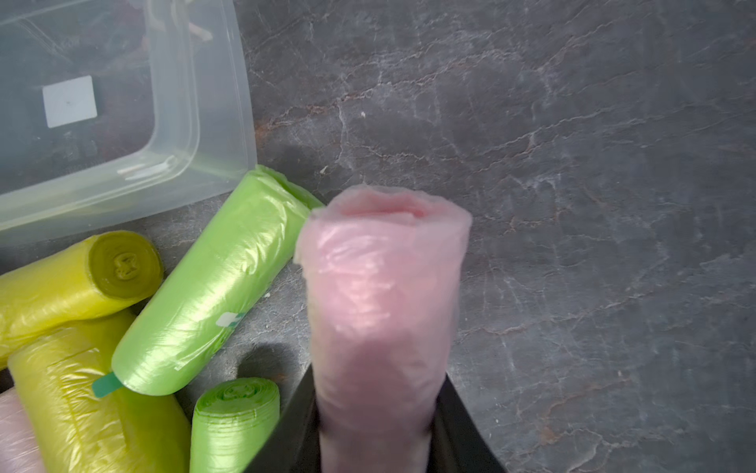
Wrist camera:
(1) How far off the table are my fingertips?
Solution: 96 millimetres.
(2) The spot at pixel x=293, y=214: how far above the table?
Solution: 40 millimetres.
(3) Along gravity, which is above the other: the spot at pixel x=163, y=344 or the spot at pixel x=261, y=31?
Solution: The spot at pixel x=163, y=344.
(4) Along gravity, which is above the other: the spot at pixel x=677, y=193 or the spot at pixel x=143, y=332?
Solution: The spot at pixel x=143, y=332.
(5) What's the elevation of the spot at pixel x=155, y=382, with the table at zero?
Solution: 43 millimetres.
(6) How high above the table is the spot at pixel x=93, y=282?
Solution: 47 millimetres.
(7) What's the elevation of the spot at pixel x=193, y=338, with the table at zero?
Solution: 39 millimetres.
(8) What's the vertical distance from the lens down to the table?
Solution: 193 millimetres.
